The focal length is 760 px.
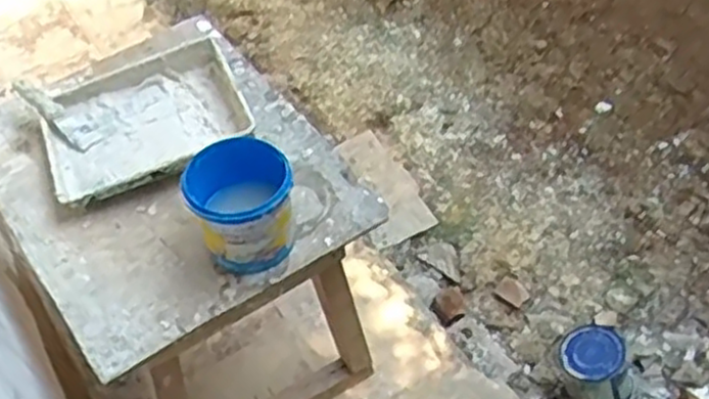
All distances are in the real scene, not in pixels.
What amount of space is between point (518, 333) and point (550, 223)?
1.240ft

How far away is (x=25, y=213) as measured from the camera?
137.4cm

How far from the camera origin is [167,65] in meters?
1.529

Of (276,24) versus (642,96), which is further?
(276,24)

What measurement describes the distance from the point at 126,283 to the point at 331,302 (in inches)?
15.68

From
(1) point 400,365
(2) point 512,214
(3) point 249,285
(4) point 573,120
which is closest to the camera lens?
(3) point 249,285

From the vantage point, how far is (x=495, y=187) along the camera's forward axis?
7.281 feet

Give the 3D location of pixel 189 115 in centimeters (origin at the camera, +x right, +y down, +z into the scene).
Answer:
(-31.3, -16.0, 147.8)

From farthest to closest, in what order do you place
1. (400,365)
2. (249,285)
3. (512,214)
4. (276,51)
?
1. (276,51)
2. (512,214)
3. (400,365)
4. (249,285)

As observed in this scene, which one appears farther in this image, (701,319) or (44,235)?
(701,319)

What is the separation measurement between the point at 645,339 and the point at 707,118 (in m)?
0.929

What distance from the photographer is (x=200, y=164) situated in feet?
4.070

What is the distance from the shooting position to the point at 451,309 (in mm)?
1937

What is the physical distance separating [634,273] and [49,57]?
190.2 cm

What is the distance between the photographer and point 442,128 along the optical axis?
2403 millimetres

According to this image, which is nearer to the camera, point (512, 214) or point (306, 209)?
point (306, 209)

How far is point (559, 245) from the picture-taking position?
82.37 inches

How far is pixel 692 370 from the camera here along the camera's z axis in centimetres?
182.9

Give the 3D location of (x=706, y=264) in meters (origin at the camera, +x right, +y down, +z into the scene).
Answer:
(0.977, 0.179, 2.045)

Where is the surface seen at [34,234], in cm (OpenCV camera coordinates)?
(-54.9, 6.2, 134.4)

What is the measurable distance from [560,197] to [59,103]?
137.2cm

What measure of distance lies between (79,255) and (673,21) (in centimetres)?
224.9

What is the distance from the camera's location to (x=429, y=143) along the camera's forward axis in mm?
2341
